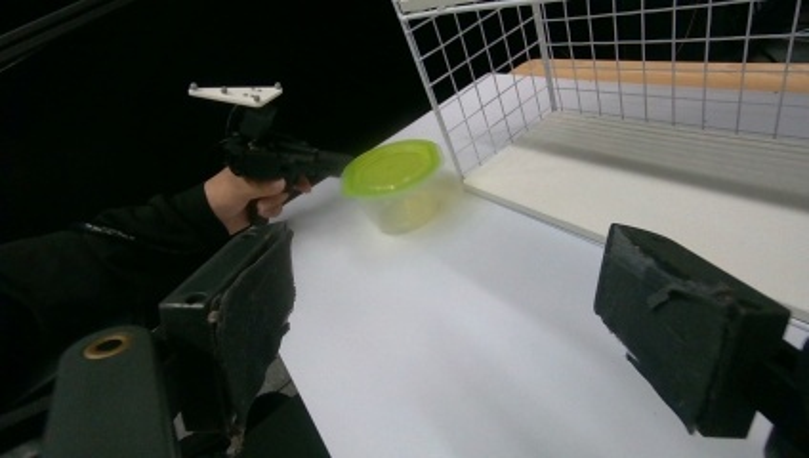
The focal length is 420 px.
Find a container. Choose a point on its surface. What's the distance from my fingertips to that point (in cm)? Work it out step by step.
Where the fingertips would meet: at (436, 253), depth ≈ 11.2 cm
Container: at (392, 180), depth ≈ 41.6 cm
Ahead = object depth - fingertip depth = 41.6 - 11.2 = 30.4 cm
Right of the fingertips ≈ -2.0 cm
Down from the fingertips ≈ -5.5 cm
Distance = √(ahead² + right² + down²) = √(30.4² + (-2.0)² + (-5.5)²) = 31.0 cm
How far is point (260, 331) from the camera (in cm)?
8.0
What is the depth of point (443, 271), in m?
0.371
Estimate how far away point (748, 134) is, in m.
0.337
